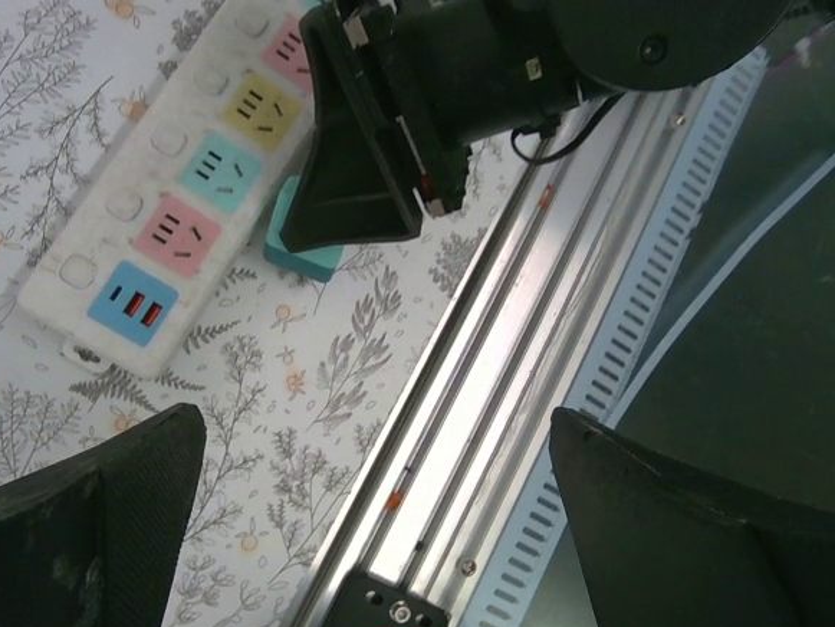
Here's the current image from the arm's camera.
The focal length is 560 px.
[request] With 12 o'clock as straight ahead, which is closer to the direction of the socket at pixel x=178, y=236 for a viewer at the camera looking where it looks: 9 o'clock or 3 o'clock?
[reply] 9 o'clock
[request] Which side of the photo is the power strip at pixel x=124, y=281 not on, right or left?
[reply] right
